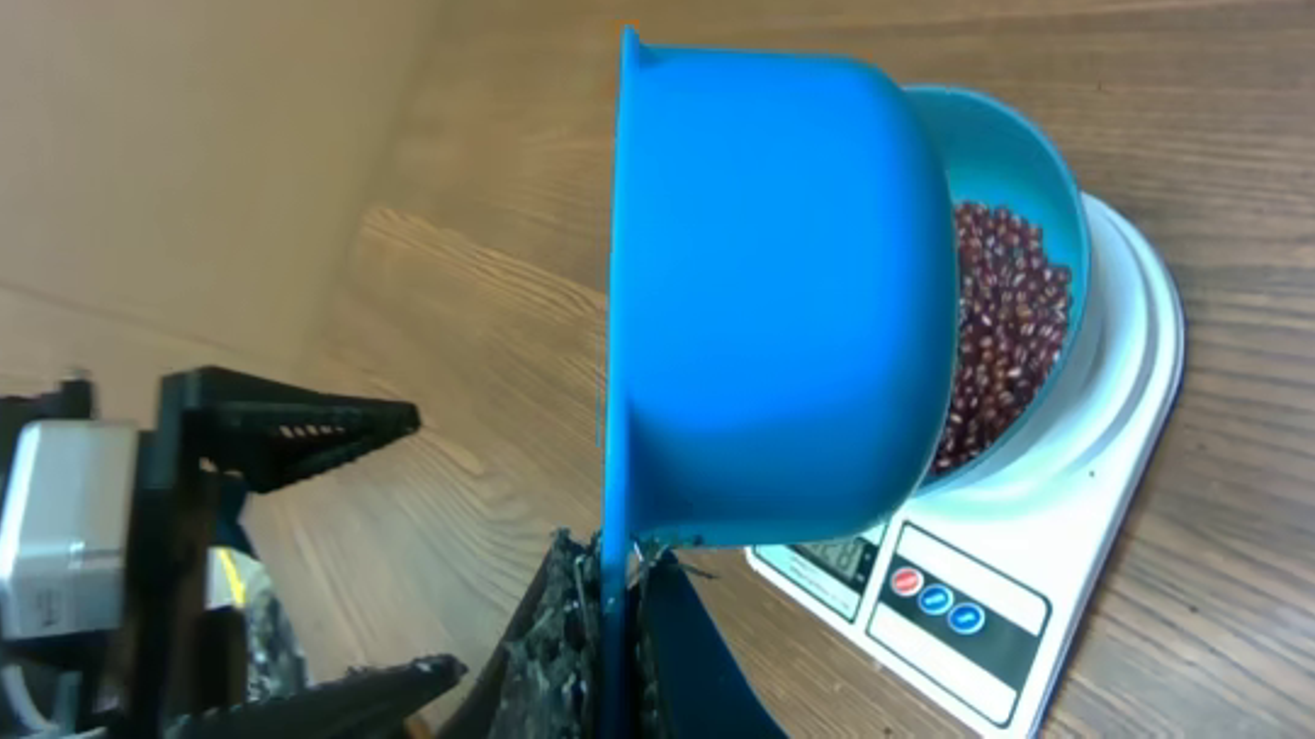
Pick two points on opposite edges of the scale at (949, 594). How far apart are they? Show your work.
Physical span: about 18.5 cm
Edges: (875, 658), (1182, 333)
Span in pixels = sqrt((1182 - 875)^2 + (658 - 333)^2) = 447 px
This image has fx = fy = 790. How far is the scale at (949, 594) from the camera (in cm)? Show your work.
Distance from the camera = focal length * physical span / span in pixels = 790 * 18.5 / 447 = 32.7 cm
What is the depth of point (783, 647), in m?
0.40
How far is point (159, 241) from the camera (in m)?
0.85
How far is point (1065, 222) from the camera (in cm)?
31.0
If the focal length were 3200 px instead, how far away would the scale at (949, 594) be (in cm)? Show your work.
Distance from the camera = focal length * physical span / span in pixels = 3200 * 18.5 / 447 = 132.4 cm
